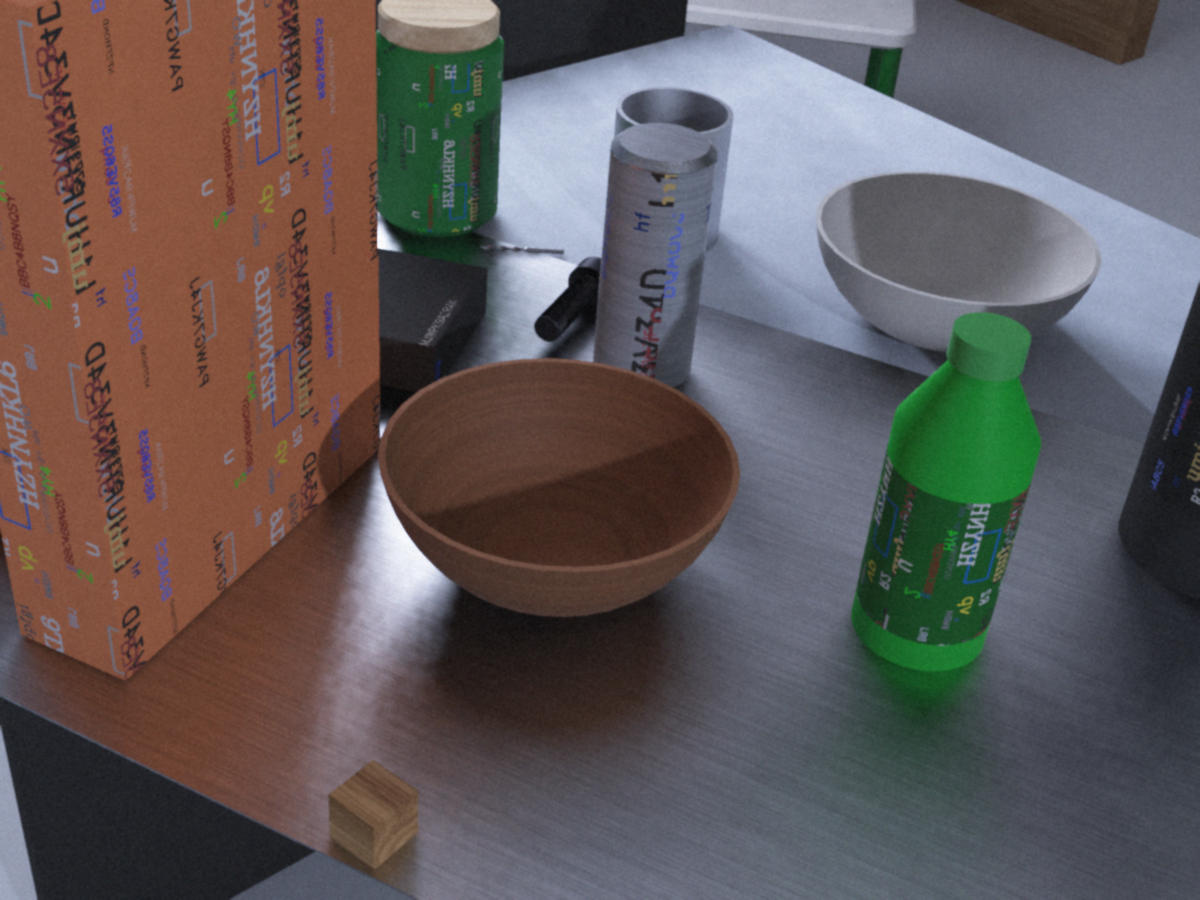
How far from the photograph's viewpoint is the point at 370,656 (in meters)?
0.651

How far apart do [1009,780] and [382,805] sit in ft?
0.815

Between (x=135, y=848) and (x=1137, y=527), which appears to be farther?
(x=135, y=848)

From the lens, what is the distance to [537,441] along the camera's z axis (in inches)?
29.36

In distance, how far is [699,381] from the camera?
0.842 meters

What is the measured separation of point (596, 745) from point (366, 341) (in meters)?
0.224

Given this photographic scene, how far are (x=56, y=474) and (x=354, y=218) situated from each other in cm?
17.6

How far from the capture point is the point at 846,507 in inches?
29.90

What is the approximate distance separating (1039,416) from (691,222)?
0.223 metres

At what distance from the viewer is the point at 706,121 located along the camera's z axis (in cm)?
96.5

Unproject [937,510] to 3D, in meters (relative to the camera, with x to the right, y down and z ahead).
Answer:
(0.134, 0.024, 0.622)

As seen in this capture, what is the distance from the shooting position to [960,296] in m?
0.935

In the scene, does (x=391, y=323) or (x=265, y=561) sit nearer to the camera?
(x=265, y=561)

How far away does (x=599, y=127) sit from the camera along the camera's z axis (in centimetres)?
110.6

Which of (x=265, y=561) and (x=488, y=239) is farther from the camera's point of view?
(x=488, y=239)

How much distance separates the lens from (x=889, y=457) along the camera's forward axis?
0.637 metres

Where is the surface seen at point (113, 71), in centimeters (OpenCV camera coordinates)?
(-15.9, -12.4, 51.0)
